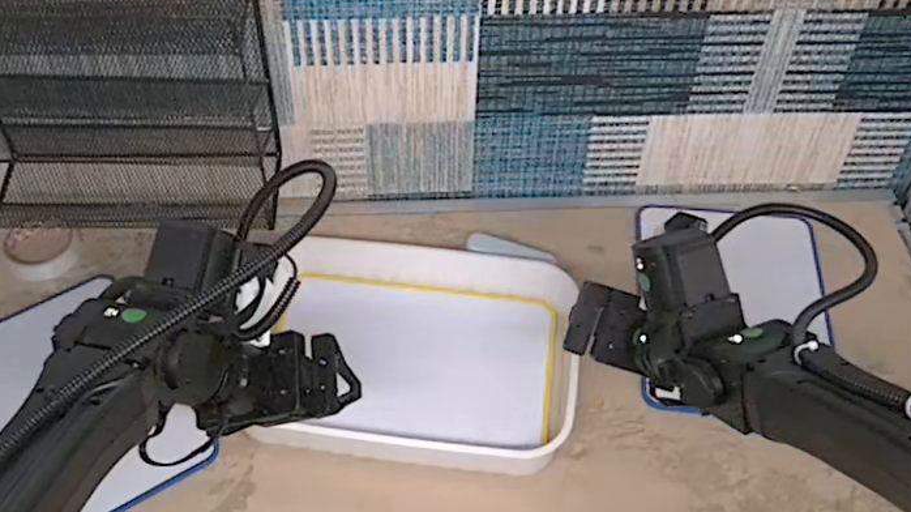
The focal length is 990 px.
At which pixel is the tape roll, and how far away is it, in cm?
(41, 252), 118.5 cm
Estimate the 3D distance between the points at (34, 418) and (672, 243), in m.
0.471
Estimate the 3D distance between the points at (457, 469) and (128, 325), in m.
0.446
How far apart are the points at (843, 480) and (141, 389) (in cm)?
73.4
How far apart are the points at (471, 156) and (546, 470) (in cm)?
42.6
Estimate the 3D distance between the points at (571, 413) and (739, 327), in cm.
24.0
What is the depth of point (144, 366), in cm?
59.1
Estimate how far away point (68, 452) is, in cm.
53.6
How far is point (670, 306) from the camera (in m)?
0.767
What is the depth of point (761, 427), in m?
0.676
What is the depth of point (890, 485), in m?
0.578
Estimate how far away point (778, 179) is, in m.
1.263
